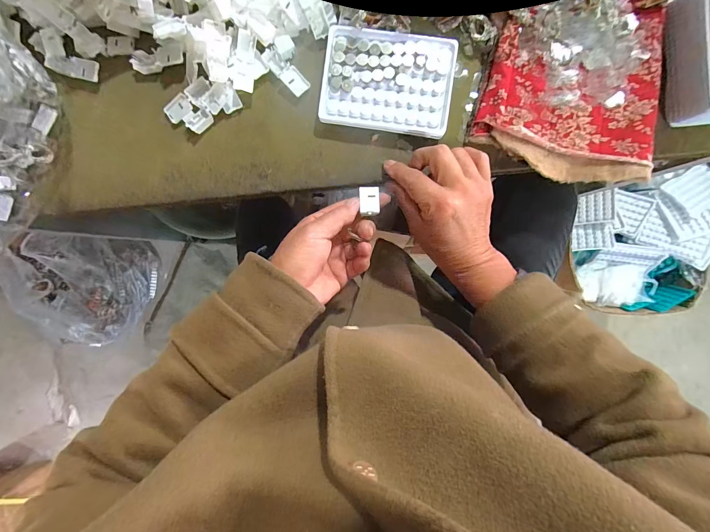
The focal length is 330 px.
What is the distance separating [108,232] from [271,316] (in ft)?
2.294

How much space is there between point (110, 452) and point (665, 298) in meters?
1.053

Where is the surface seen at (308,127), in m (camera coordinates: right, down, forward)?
(-0.049, -0.147, 0.345)

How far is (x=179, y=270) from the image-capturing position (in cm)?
102.3

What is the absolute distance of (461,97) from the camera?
1.130 feet

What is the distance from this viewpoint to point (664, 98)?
34.4 centimetres

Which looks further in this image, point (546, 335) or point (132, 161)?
point (132, 161)

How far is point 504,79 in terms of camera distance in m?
0.324

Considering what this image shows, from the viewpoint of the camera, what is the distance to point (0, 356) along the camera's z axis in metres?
0.901

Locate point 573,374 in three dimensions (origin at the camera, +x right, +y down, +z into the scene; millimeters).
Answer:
(181, 90, 270)

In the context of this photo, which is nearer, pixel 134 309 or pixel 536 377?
pixel 536 377

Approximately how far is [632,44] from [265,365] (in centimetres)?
45.8

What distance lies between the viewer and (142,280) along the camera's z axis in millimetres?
961

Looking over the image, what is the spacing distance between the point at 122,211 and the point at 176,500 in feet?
2.588

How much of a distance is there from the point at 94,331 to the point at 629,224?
1.396 metres

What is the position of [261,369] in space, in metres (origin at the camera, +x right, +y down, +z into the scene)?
(-0.076, 0.084, 0.265)

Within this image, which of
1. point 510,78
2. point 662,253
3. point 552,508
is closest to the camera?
point 552,508

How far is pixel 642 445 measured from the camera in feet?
0.745

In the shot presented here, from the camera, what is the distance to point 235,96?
13.30 inches

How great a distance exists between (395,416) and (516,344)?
163 millimetres

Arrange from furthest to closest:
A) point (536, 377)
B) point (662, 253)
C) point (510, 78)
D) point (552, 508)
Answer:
1. point (662, 253)
2. point (510, 78)
3. point (536, 377)
4. point (552, 508)

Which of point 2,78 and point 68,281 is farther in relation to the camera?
point 68,281

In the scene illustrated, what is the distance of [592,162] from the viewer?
32.0cm
